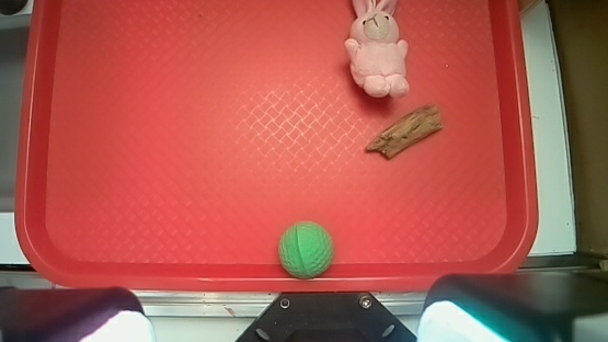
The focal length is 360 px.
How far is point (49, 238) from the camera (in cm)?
29.3
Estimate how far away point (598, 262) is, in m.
0.267
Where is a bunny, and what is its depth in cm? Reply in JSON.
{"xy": [378, 41], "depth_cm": 26.4}
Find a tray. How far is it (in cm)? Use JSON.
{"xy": [160, 129], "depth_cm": 29.9}
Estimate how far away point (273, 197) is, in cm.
28.9
